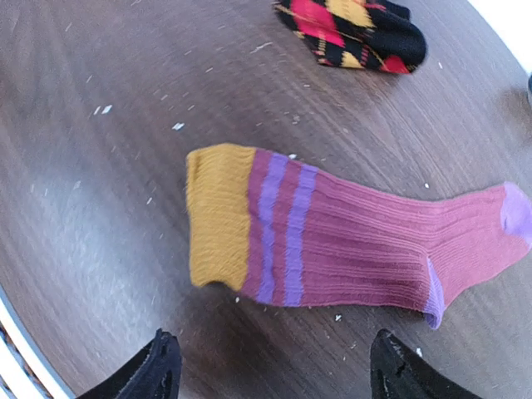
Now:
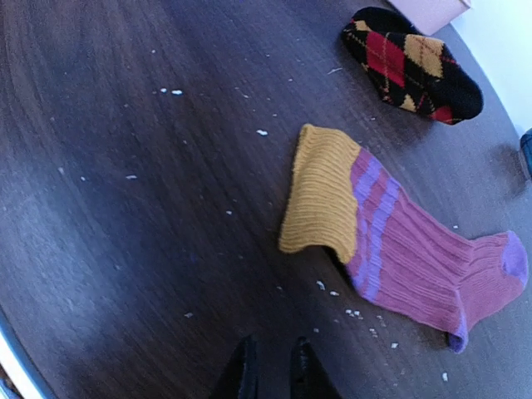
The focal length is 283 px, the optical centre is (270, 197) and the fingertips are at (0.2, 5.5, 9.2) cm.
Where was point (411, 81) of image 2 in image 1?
[348, 37]
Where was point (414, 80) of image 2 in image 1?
[350, 35]
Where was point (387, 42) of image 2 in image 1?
[310, 4]
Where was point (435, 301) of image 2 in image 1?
[391, 280]
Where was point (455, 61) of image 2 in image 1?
[383, 5]
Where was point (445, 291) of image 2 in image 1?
[405, 266]
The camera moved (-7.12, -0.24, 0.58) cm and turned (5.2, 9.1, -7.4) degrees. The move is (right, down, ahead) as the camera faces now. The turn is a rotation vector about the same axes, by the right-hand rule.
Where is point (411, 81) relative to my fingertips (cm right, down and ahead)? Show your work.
In image 1: (348, 37)
Lens distortion: too large to triangulate
Depth ≈ 19.2 cm
Right of the camera ≈ 11.3 cm
Down from the camera ≈ -9.3 cm
From the fingertips = (right, down, depth) - fingertips = (11.3, -9.3, 19.2) - (0.2, 5.5, 9.2) = (11.1, -14.8, 10.0) cm
Is that point where the fingertips would close? no
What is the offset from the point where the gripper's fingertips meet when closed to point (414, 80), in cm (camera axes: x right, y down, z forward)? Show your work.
In image 1: (350, 35)
Lens distortion: too large to triangulate
Depth ≈ 19.0 cm
Right of the camera ≈ 11.4 cm
Down from the camera ≈ -9.3 cm
From the fingertips = (right, down, depth) - fingertips = (11.4, -9.3, 19.0) - (0.2, 5.5, 9.2) = (11.2, -14.8, 9.8) cm
Is that point where the fingertips would close? no
